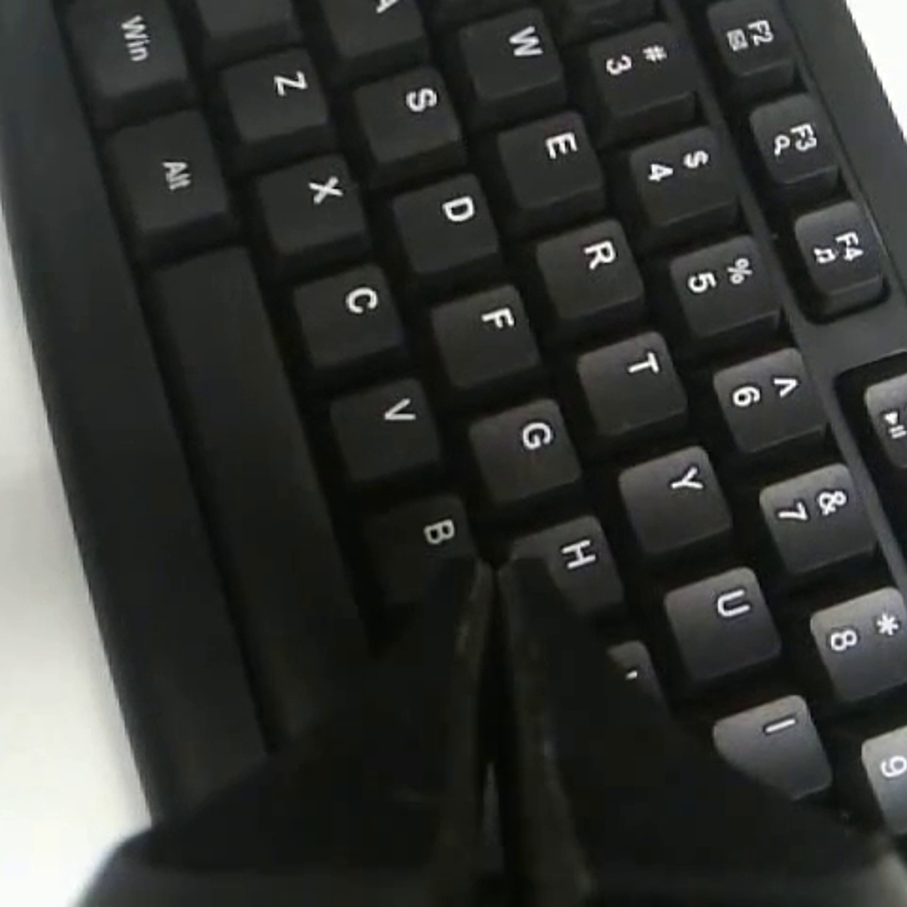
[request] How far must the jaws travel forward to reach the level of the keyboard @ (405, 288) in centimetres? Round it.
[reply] About 4 cm
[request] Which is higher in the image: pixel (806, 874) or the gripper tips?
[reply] The gripper tips
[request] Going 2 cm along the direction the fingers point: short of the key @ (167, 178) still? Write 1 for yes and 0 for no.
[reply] 1
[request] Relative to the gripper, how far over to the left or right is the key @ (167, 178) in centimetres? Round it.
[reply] Left: 5 cm
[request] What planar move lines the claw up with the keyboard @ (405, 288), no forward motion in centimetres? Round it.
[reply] Left: 1 cm; up: 4 cm
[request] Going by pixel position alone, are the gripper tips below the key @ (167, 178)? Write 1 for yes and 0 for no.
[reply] 1
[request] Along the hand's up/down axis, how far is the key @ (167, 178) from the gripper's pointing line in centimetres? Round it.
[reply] Up: 6 cm
